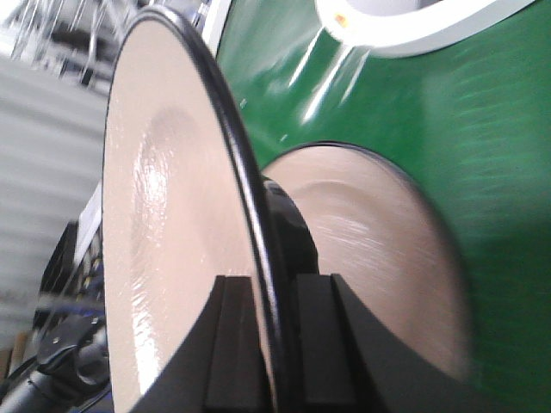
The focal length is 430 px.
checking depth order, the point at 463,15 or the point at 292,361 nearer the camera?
The point at 292,361.
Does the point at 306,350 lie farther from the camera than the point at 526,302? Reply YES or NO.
NO.
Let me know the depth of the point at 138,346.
231 millimeters.
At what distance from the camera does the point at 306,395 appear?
77 millimeters.
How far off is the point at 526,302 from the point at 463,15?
278 millimeters.
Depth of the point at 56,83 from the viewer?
1976 millimeters.
